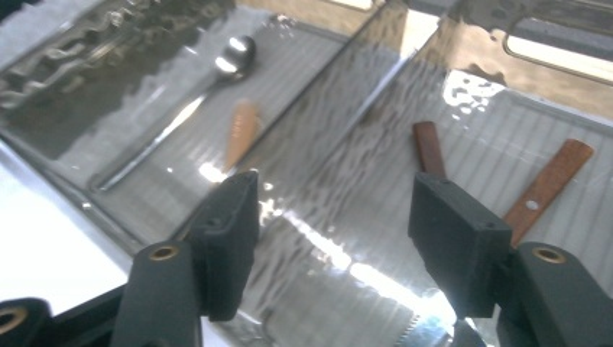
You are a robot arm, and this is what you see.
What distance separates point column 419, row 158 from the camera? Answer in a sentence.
The camera is separated from point column 419, row 158 by 22.3cm.
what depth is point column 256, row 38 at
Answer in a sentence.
Point column 256, row 38 has a depth from the camera of 32.4cm.
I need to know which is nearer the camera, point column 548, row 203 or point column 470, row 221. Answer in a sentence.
Between point column 548, row 203 and point column 470, row 221, the one that comes first in depth is point column 470, row 221.
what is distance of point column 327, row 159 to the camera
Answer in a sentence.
The depth of point column 327, row 159 is 14.7cm.
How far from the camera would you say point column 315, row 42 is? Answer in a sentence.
Point column 315, row 42 lies at roughly 31.1cm from the camera.
